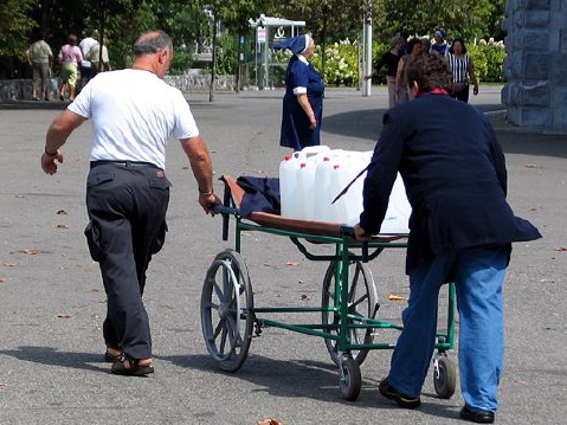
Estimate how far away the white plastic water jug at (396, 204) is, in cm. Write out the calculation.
Opposite edges: (400, 173), (382, 234)
Physical span ≈ 28.3 cm
Span in the image = √((400 - 382)² + (234 - 173)²) = 64 px
Focal length ≈ 1750 px
Depth = focal length · physical span / span in the image = 1750 · 28.3 / 64 = 773.8 cm
